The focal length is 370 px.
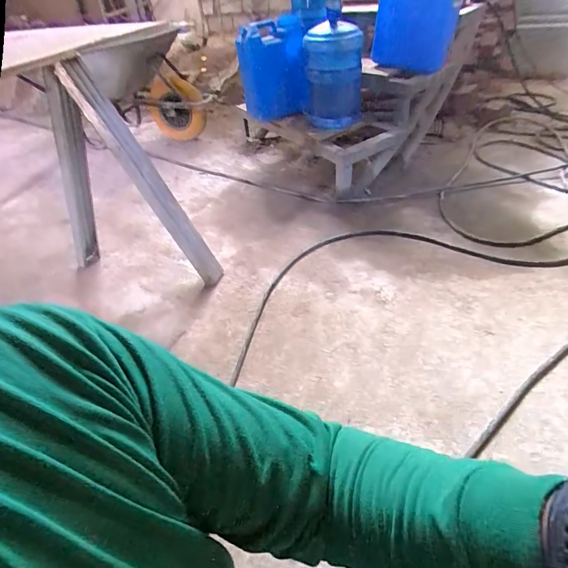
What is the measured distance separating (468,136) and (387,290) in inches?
61.23

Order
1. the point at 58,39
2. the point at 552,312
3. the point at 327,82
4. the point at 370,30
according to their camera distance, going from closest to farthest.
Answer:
the point at 58,39
the point at 552,312
the point at 327,82
the point at 370,30

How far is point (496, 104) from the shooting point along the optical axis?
2.136 meters

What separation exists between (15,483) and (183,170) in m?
2.021

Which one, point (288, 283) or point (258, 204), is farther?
point (258, 204)

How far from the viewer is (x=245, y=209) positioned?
66.84 inches

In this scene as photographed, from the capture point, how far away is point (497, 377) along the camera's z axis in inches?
37.81

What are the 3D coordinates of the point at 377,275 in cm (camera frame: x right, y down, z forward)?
(32.8, -3.1, 130.4)

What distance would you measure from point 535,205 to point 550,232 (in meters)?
0.144

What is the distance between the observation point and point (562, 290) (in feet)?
3.850

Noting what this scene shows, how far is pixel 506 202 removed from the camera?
5.131 ft

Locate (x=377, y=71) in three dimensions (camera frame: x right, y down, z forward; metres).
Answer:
(0.427, -0.966, 1.700)

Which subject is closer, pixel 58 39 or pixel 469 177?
pixel 58 39

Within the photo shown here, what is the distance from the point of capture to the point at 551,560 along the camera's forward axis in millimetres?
142

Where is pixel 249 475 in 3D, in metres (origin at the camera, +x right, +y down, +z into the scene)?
(-0.022, 0.124, 0.241)

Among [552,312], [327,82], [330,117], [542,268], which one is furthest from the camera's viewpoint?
[330,117]

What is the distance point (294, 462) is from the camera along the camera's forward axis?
0.262 meters

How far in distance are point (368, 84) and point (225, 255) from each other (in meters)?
1.230

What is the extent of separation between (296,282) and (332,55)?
3.074ft

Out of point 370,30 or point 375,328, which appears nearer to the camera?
point 375,328

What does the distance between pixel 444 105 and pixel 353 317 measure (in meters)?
1.591

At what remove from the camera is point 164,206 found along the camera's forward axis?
1187 mm

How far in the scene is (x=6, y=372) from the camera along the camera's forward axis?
7.50 inches
